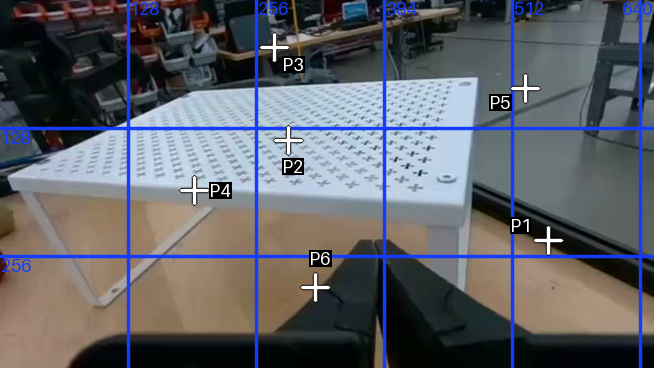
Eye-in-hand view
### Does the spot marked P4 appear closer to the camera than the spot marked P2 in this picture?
Yes

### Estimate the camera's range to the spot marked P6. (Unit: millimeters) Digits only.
329

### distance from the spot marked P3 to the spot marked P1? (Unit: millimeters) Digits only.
2156

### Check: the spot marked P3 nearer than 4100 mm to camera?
Yes

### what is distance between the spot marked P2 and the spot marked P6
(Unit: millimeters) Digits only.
136

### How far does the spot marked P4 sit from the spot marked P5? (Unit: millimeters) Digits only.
3740

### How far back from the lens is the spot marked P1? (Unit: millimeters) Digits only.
335

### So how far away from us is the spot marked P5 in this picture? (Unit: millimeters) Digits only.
3352

